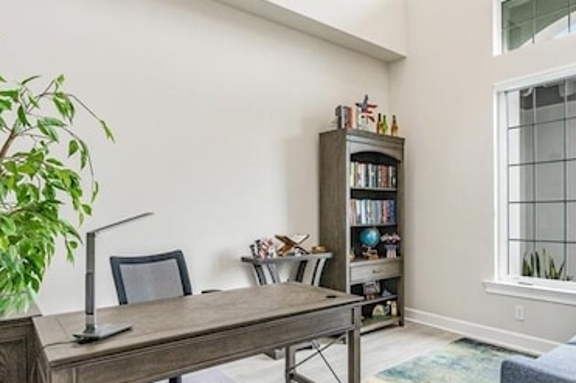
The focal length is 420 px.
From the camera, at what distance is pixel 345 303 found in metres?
2.14

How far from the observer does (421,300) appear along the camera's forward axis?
428 cm

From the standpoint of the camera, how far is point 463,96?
13.0 ft

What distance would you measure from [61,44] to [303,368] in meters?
2.90

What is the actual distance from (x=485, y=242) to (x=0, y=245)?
358 cm

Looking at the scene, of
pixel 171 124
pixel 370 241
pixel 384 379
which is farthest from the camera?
pixel 370 241

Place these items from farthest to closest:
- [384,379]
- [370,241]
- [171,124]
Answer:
[370,241] → [171,124] → [384,379]

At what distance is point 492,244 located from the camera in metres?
3.62

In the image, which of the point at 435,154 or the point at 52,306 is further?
the point at 435,154

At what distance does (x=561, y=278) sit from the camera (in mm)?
3269

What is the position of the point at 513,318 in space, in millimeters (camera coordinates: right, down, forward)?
(2009, 1135, 3414)

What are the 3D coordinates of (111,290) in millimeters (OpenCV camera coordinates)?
(-1256, 733, 3189)

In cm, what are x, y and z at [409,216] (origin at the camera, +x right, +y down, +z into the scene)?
(135, 28, 445)

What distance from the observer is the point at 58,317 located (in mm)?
2079

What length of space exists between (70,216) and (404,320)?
10.6 ft

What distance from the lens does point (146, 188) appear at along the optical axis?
10.9 ft

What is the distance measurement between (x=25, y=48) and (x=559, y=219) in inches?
165

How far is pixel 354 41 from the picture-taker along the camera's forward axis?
14.0ft

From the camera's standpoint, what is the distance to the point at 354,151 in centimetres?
408

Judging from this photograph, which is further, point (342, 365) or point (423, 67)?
point (423, 67)

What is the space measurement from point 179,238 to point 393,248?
7.22 feet

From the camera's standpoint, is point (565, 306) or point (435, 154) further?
point (435, 154)

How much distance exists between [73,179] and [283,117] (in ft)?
8.59
